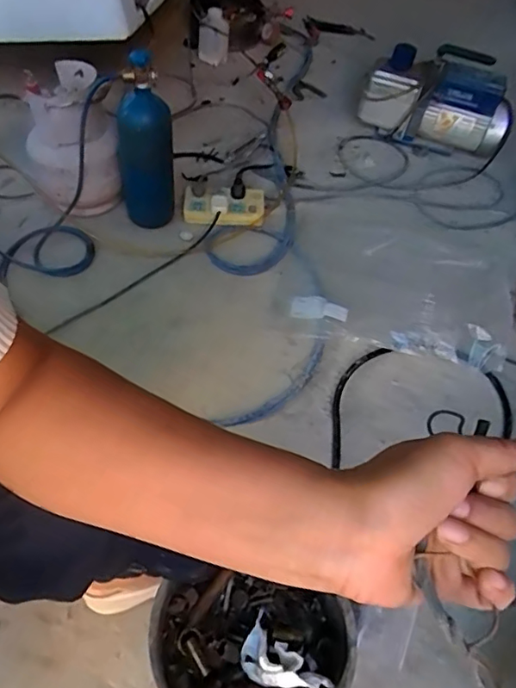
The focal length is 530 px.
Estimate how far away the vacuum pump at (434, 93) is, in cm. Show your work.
Edge pixels: (358, 105), (511, 106)
True span ≈ 40.3 cm
Span in the image = sqrt((511 - 358)^2 + (106 - 105)^2) = 153 px
Depth = focal length * true span / span in the image = 530 * 40.3 / 153 = 139.6 cm
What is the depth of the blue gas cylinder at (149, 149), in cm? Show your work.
Edge pixels: (142, 48), (147, 228)
True span ≈ 37.2 cm
Span in the image = sqrt((147 - 142)^2 + (228 - 48)^2) = 180 px
Depth = focal length * true span / span in the image = 530 * 37.2 / 180 = 109.5 cm
